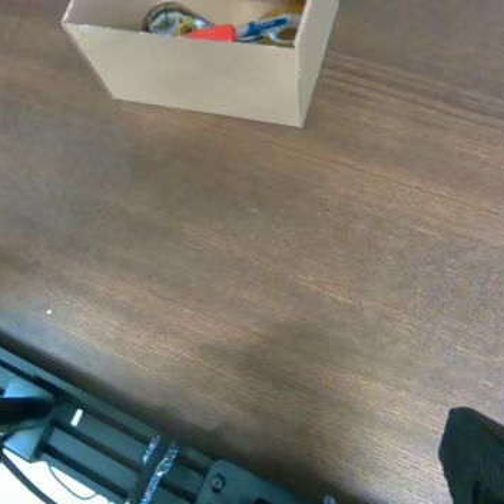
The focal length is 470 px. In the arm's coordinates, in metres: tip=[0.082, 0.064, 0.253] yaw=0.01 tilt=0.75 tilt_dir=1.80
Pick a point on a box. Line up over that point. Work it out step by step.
Box: at (234, 79)
Where the gripper would land: (293, 406)
Error right in the image ~ -0.034 m
Error up in the image ~ 0.243 m
Image right, in the arm's axes = (cos(yaw), sin(yaw)) = (cos(0.01), sin(0.01)) = (1.000, 0.010)
Image up, in the arm's axes = (-sin(yaw), cos(yaw)) = (-0.010, 1.000)
Move = error right * image right + error up * image up = -0.034 * (1.000, 0.010) + 0.243 * (-0.010, 1.000) = (-0.036, 0.243) m
Target = tip + move = (0.082, 0.064) + (-0.036, 0.243) = (0.046, 0.307) m
Length of the move = sqrt((-0.036)**2 + 0.243**2) = 0.246 m
Already lined up (within 0.02 m)? 0.246 >= 0.02, so no
